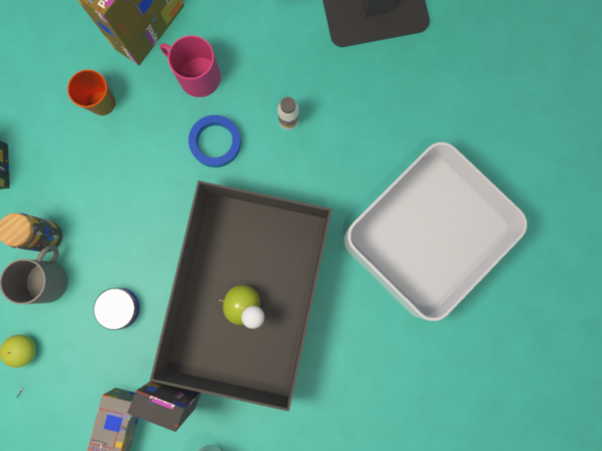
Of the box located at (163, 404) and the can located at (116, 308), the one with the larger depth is the can.
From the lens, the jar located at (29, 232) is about 40.2 in away.
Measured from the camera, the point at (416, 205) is 46.1 in away.
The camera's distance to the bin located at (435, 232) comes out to 45.8 in.
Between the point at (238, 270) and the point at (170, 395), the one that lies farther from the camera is the point at (238, 270).
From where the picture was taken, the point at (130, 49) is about 44.5 in away.
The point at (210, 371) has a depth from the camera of 44.4 in.
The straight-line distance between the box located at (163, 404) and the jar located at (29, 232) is 15.8 in.
